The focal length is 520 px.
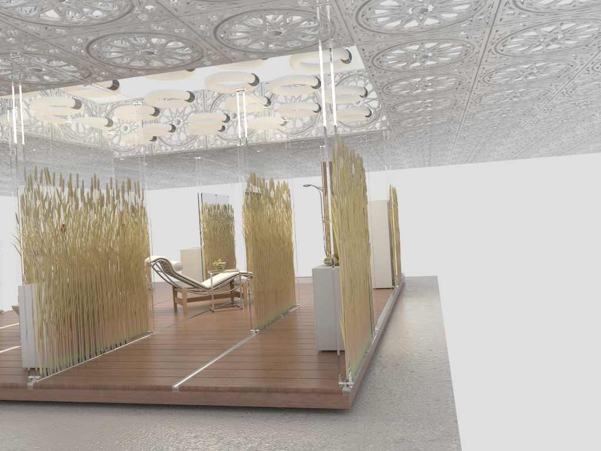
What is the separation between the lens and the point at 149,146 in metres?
10.9

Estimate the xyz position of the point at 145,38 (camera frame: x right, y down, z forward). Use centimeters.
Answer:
(-133, -161, 447)

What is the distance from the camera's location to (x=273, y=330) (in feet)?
18.5

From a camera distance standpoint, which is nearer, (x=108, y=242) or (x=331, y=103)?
(x=331, y=103)

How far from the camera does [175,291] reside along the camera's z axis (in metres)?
7.84

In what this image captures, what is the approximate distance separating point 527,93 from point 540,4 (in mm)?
3311

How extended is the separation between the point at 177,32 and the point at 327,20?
138 centimetres

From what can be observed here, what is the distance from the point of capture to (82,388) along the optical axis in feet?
13.0

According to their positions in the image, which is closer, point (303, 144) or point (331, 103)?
point (331, 103)

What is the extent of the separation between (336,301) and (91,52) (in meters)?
3.24

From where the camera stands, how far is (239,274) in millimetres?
7286

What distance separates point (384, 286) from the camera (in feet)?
28.3

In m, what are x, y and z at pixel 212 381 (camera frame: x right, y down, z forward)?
(-0.64, 1.15, 3.81)

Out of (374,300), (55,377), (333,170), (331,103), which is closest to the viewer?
(333,170)

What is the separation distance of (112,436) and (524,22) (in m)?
4.67

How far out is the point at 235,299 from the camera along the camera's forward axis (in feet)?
27.7

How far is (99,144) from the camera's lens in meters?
5.06

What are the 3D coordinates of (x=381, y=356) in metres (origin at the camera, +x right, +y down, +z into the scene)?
(0.76, 1.23, 4.90)

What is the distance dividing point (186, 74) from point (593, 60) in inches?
186

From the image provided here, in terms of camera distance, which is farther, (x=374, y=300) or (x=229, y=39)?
(x=374, y=300)

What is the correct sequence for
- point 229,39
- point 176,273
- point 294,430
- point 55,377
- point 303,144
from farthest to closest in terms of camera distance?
point 303,144 → point 176,273 → point 229,39 → point 55,377 → point 294,430

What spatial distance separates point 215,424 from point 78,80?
132 inches

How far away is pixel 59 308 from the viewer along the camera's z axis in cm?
439
